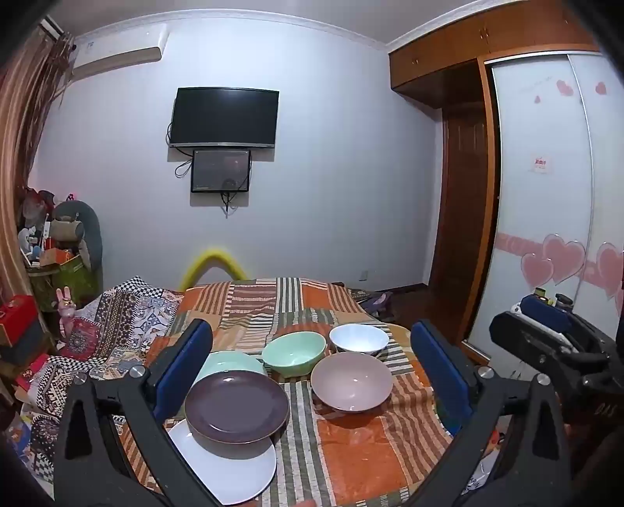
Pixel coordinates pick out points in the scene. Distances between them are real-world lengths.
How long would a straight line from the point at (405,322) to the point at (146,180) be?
7.5ft
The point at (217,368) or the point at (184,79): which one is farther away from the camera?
the point at (184,79)
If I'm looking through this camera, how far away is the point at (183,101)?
3.8ft
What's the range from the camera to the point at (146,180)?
4.2ft
